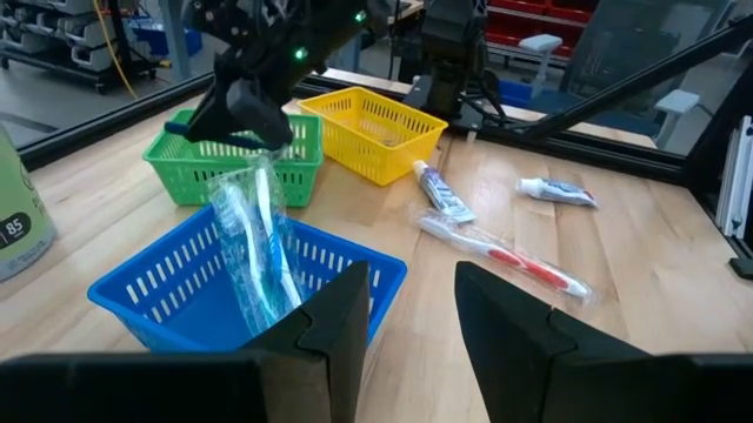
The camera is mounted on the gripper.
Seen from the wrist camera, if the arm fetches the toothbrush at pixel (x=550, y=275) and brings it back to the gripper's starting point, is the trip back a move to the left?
yes
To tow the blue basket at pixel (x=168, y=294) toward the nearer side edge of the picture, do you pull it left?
yes
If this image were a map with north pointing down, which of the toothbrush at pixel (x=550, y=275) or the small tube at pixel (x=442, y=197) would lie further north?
the toothbrush
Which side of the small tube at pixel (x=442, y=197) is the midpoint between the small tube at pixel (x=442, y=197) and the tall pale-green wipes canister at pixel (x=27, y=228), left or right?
left
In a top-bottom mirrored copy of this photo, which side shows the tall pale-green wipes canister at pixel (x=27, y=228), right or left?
left
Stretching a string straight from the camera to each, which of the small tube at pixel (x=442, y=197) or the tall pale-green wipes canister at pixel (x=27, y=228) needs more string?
the small tube
